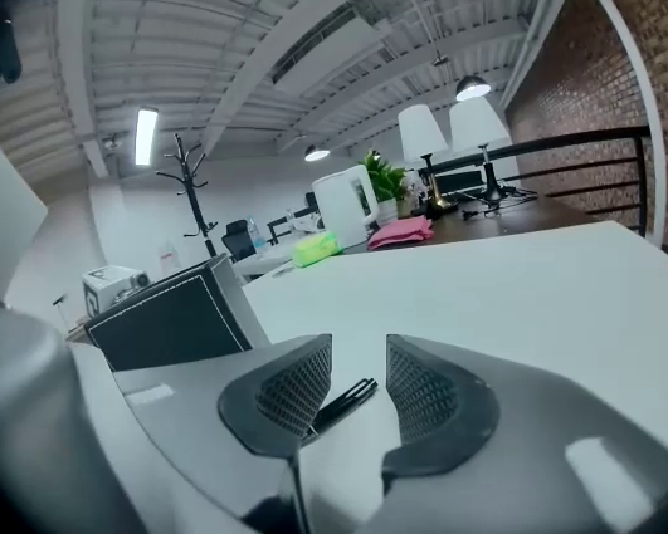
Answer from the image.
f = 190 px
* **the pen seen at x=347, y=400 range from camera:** 0.12 m
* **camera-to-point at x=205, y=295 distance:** 0.09 m
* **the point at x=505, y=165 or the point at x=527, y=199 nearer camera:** the point at x=527, y=199
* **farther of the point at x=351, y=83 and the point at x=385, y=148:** the point at x=385, y=148
